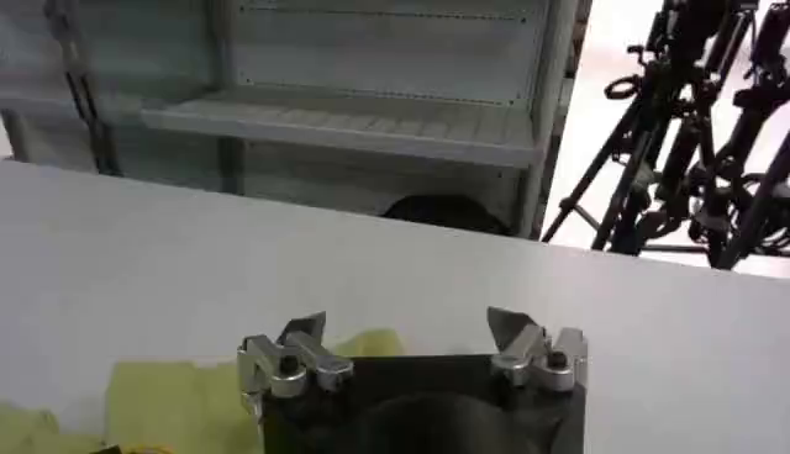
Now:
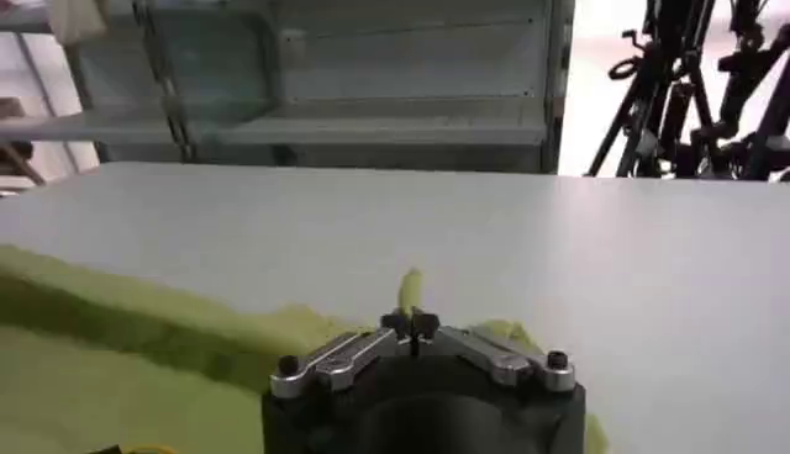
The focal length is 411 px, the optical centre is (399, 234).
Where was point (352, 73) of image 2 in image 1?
[315, 57]
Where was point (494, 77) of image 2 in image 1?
[477, 79]
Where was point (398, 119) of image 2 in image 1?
[362, 118]
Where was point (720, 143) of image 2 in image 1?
[719, 183]
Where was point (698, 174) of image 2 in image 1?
[691, 216]
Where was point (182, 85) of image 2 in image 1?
[91, 47]
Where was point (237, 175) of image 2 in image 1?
[114, 195]
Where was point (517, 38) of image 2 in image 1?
[507, 39]
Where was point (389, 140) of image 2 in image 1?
[350, 143]
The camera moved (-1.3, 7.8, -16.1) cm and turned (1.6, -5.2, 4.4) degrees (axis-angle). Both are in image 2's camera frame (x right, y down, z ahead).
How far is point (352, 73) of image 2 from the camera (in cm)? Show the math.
Match in image 1: (315, 57)
Lens distortion: small
Without the rotation = (315, 57) rotated by (-1.6, 5.2, -4.4) degrees = (341, 78)
Parallax in x = 341 − 352 = -11 px
Pixels from centre = 341 − 399 = -58 px
Depth = (focal length × move right − pixels from centre × move ahead) / parallax = (411 × (-1.3) − (-58) × (-16.1)) / (-11) = (-534.3 − 933.8) / (-11) = -1468.1 / (-11) = 133.5 cm
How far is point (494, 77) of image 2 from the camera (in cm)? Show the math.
Match in image 1: (477, 79)
Lens distortion: small
Without the rotation = (477, 79) rotated by (-1.6, 5.2, -4.4) degrees = (503, 82)
Parallax in x = 503 − 494 = 9 px, too small to triangulate
Depth ≈ 124.2 cm
